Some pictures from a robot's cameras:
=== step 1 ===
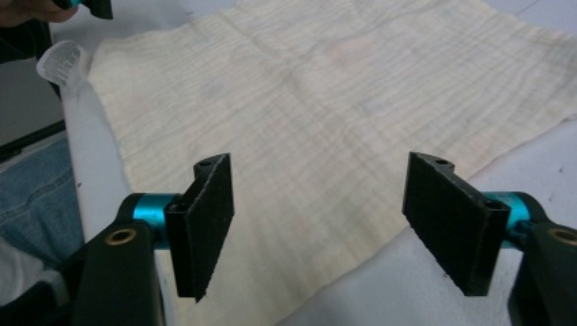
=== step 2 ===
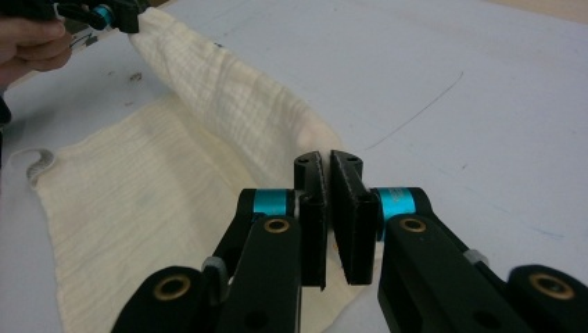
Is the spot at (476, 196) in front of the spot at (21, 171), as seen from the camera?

yes

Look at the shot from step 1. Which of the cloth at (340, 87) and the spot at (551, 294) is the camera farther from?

cloth at (340, 87)

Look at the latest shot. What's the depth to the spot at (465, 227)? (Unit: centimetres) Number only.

17.2

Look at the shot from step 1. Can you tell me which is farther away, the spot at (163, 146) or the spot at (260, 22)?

spot at (260, 22)

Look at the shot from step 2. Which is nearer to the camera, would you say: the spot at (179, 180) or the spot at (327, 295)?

spot at (327, 295)

